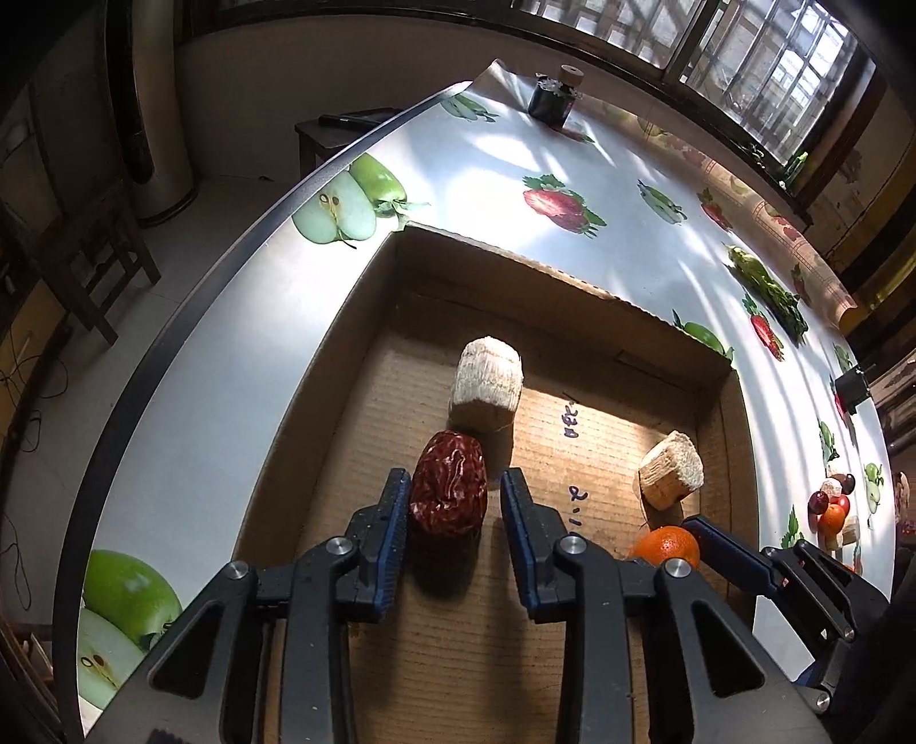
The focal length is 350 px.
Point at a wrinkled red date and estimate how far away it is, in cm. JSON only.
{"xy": [450, 476], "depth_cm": 11.0}
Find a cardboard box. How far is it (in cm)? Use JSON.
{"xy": [459, 667], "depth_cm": 9.9}
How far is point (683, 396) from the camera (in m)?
0.18
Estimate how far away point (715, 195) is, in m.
0.40
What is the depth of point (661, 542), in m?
0.12
